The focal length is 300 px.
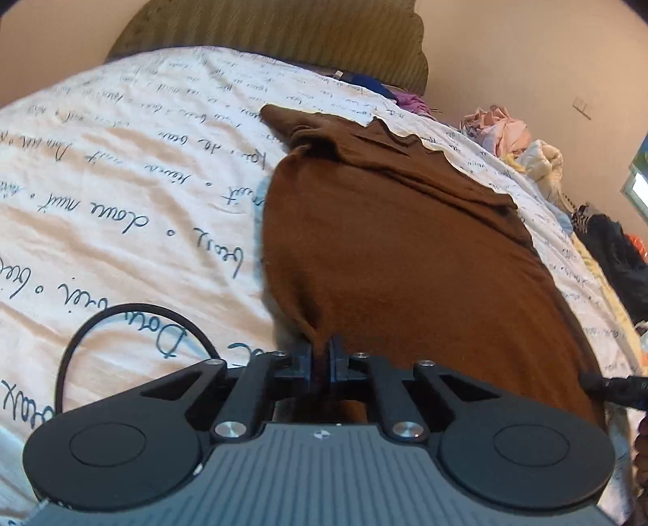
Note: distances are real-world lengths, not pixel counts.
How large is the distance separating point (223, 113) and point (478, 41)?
2.36m

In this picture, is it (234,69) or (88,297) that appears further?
(234,69)

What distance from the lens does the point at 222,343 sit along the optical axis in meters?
0.14

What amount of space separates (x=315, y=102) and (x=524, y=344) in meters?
0.50

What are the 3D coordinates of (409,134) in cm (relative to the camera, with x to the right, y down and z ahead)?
(17.7, -27.0, 52.6)

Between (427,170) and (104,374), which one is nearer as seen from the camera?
(104,374)

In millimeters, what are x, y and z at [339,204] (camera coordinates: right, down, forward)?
(18, -59, 256)

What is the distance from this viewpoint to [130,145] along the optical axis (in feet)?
0.69

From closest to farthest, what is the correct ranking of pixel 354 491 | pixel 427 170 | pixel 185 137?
1. pixel 354 491
2. pixel 185 137
3. pixel 427 170

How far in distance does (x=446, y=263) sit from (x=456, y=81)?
2311mm

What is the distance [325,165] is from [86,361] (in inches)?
10.74

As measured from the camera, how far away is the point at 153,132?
0.774 feet

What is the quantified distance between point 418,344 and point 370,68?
5.744ft

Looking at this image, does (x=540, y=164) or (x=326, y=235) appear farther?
(x=540, y=164)

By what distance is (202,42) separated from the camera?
76.1cm

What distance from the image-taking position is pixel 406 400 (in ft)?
0.23

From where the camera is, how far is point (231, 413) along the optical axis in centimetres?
6.5

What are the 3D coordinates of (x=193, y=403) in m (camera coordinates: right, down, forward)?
(-0.031, 0.033, 0.066)

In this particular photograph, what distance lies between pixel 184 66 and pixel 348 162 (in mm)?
353

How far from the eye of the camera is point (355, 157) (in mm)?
333

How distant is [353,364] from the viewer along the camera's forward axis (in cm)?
10.9

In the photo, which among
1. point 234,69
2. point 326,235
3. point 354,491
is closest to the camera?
point 354,491

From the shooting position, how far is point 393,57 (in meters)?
1.46
